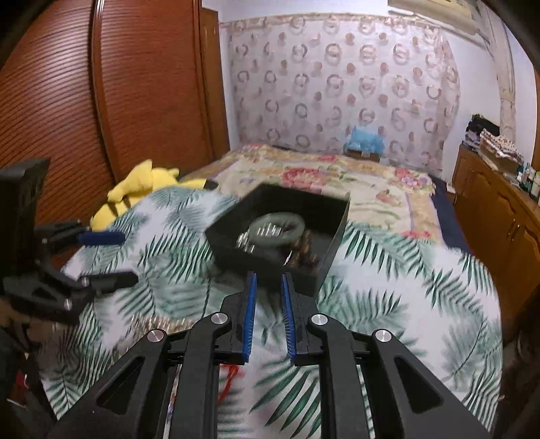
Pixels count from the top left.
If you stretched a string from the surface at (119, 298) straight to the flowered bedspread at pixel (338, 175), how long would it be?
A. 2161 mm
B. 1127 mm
B
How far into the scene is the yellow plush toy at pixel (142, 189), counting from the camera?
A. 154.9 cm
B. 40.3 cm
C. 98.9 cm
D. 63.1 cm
D
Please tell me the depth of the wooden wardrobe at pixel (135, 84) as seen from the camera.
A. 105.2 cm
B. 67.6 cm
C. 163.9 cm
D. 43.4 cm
B
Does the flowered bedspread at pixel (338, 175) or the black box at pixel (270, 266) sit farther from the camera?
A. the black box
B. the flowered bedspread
B
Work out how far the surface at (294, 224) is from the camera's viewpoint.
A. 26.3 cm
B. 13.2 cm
A
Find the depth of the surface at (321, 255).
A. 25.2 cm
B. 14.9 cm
A
